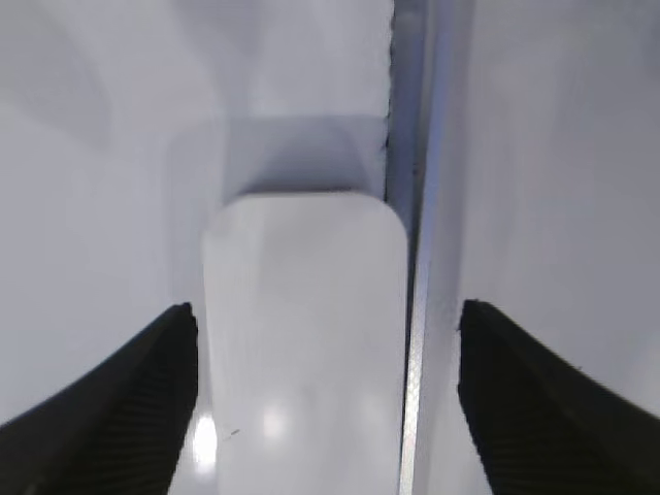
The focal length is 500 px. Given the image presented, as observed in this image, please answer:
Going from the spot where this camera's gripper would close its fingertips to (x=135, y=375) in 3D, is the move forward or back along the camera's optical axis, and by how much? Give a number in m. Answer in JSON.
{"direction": "back", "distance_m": 0.035}

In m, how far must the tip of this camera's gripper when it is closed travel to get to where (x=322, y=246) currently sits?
0.04

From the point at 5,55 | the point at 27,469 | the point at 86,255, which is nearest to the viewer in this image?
the point at 27,469

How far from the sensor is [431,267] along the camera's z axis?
0.650 ft

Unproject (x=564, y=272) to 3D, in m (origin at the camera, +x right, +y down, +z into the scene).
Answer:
(0.093, 0.018, 0.204)

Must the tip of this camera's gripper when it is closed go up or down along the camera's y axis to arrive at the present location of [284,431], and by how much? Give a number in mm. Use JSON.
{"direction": "down", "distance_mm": 44}

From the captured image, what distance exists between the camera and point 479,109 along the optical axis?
0.18m

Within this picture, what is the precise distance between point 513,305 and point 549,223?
0.04m

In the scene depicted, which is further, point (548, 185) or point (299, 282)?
point (548, 185)

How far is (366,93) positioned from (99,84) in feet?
0.29

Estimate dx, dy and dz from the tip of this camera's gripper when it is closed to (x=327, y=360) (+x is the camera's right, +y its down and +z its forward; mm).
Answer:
(-1, 18, 47)

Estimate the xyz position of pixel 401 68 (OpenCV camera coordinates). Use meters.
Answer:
(0.023, -0.054, 0.171)

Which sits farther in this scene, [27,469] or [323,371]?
[323,371]

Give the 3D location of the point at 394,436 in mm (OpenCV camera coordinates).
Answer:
(22, 74, 181)

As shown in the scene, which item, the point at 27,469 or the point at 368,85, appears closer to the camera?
the point at 27,469

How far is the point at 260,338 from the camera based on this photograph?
0.539 feet

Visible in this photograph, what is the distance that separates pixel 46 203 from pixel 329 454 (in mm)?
132

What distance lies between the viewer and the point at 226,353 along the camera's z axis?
0.17 metres

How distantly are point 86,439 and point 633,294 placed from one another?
8.31 inches

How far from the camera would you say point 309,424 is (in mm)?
175

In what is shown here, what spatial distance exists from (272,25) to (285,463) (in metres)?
0.15

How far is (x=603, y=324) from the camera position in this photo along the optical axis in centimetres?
21.3

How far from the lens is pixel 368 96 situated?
0.564ft

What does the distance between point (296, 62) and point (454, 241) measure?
0.291 ft

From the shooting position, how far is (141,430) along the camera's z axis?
0.288 feet

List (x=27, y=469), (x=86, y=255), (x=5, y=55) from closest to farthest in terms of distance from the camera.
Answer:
(x=27, y=469)
(x=5, y=55)
(x=86, y=255)

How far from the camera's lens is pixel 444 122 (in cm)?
18.0
